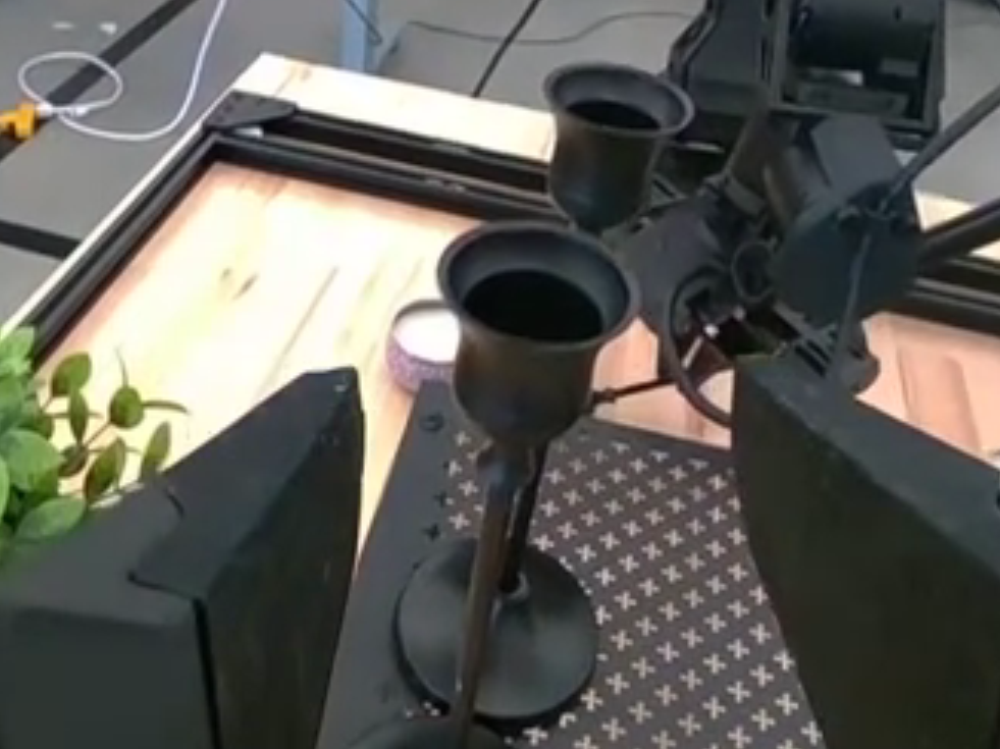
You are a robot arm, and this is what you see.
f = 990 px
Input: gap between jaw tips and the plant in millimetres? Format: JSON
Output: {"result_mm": 298}
